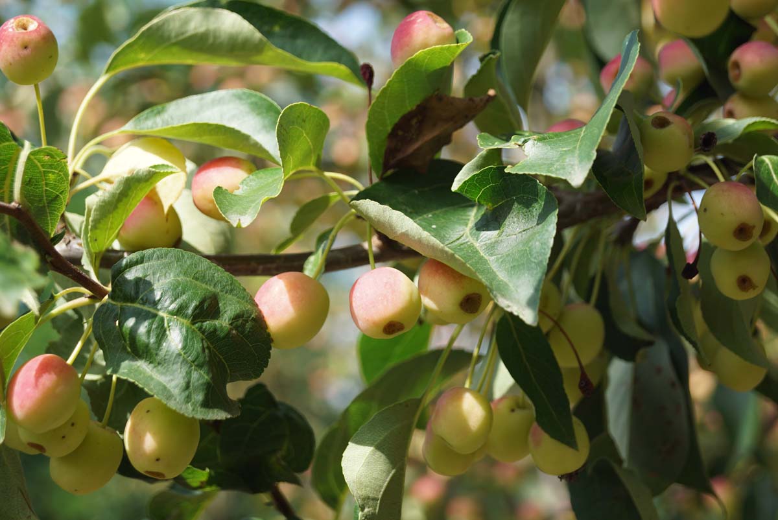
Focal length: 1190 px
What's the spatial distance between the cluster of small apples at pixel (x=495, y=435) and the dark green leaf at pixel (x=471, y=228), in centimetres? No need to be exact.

I get 9 cm.

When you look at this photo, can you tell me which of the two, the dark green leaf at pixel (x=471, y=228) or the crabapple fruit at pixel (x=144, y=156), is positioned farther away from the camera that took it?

The crabapple fruit is further away.

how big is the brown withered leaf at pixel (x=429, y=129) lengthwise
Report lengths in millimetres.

44 mm.

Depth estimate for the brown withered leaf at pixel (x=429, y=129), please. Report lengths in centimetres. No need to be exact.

Close to 38 cm.

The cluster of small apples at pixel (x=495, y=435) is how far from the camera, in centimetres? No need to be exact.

Looks like 38 cm.

